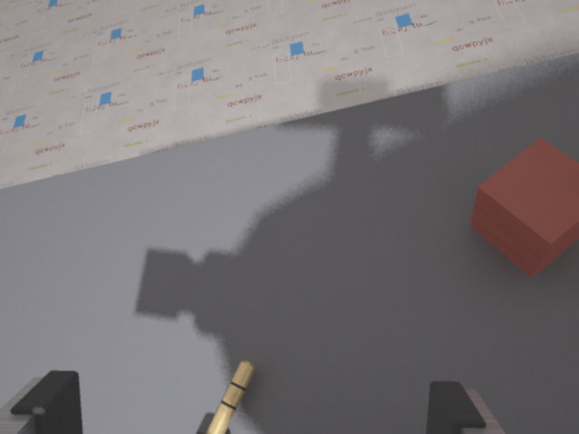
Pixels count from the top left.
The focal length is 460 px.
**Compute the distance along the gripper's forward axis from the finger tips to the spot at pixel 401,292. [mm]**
75mm

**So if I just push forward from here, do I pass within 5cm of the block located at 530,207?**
no

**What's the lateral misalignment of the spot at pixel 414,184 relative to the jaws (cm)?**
6.3cm right

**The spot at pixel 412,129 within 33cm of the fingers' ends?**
yes

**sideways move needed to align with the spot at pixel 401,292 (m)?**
0.052m right

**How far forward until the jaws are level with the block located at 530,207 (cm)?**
5.5cm

